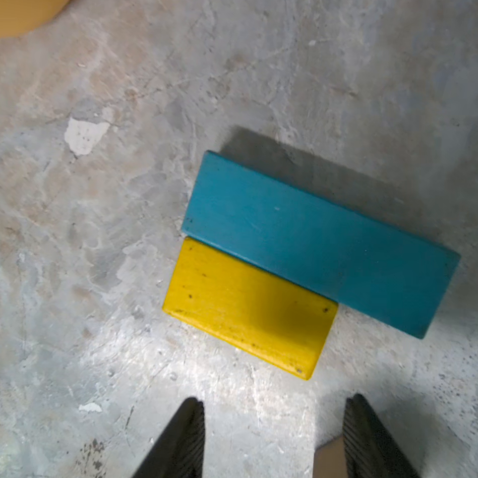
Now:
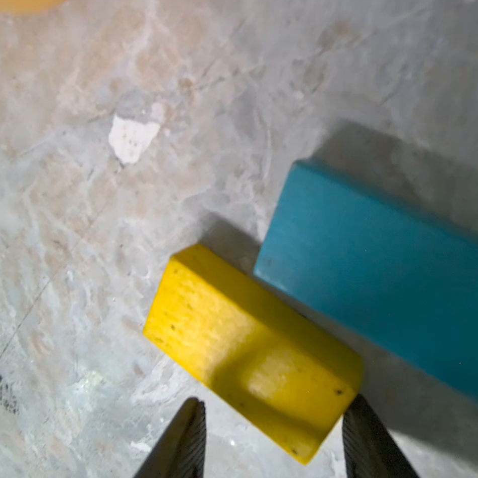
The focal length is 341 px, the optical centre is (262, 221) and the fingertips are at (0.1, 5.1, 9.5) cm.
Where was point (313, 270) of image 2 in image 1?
[222, 223]
